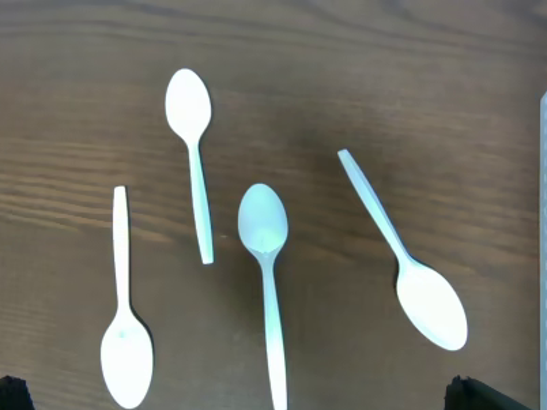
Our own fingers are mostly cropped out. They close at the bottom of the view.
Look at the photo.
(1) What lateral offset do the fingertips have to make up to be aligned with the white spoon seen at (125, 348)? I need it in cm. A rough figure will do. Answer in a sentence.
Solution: Lining my fingers up with the white spoon seen at (125, 348) takes a sideways move of 8 cm to the left.
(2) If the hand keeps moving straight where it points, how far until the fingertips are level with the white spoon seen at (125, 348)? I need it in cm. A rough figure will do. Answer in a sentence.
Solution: Looking down the gripper's axis, the fingertips are behind the white spoon seen at (125, 348) by 18 cm.
